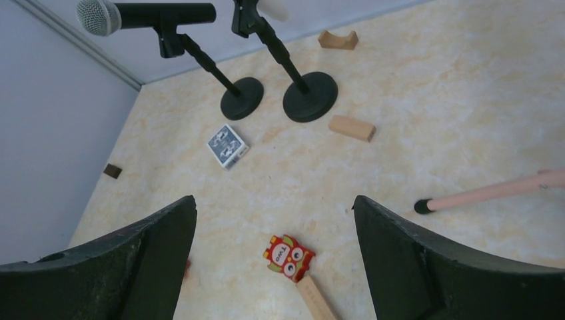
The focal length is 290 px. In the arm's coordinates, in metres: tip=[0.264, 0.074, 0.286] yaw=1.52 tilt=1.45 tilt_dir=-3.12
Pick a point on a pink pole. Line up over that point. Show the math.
Pink pole: pixel (550, 178)
Going straight down, the gripper lands at: (384, 283)
Offset right in the picture ~ 0.159 m
Offset up in the picture ~ 0.044 m
Picture right, in the arm's axes = (cos(yaw), sin(yaw)) = (cos(1.52), sin(1.52)) = (0.051, 0.999)
Picture up, in the arm's axes = (-sin(yaw), cos(yaw)) = (-0.999, 0.051)
Move = offset right * picture right + offset up * picture up = 0.159 * (0.051, 0.999) + 0.044 * (-0.999, 0.051) = (-0.036, 0.161) m
Target = tip + move = (0.264, 0.074) + (-0.036, 0.161) = (0.228, 0.235) m
Length of the move = sqrt((-0.036)**2 + 0.161**2) = 0.165 m
Lined up before moving (within 0.02 m)? 0.165 >= 0.02, so no
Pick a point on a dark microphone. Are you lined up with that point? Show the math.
Dark microphone: pixel (104, 17)
Going straight down, the gripper lands at: (384, 283)
Offset right in the picture ~ -0.255 m
Offset up in the picture ~ 0.315 m
Picture right, in the arm's axes = (cos(yaw), sin(yaw)) = (cos(1.52), sin(1.52)) = (0.051, 0.999)
Picture up, in the arm's axes = (-sin(yaw), cos(yaw)) = (-0.999, 0.051)
Move = offset right * picture right + offset up * picture up = -0.255 * (0.051, 0.999) + 0.315 * (-0.999, 0.051) = (-0.328, -0.239) m
Target = tip + move = (0.264, 0.074) + (-0.328, -0.239) = (-0.064, -0.165) m
Length of the move = sqrt((-0.328)**2 + (-0.239)**2) = 0.406 m
Lined up (within 0.02 m)? 0.406 >= 0.02, so no
